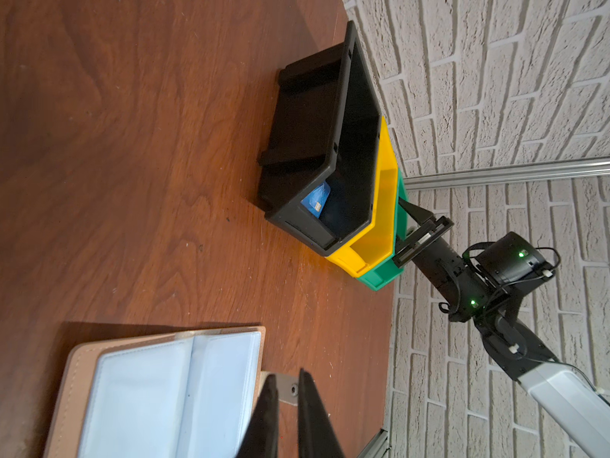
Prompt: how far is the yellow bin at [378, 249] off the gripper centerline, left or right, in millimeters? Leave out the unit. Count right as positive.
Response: 136

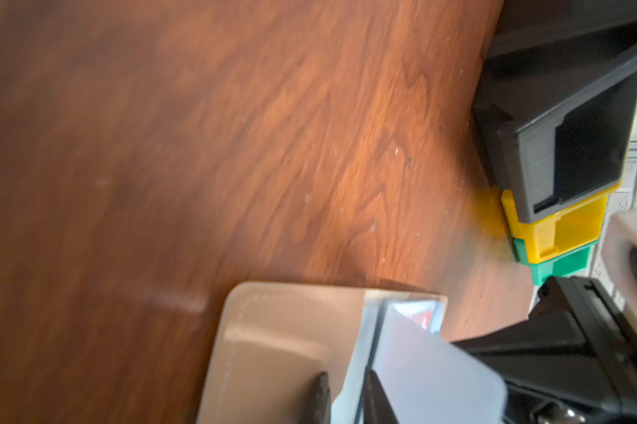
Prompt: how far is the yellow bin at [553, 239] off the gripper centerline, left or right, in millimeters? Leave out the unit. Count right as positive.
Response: 220

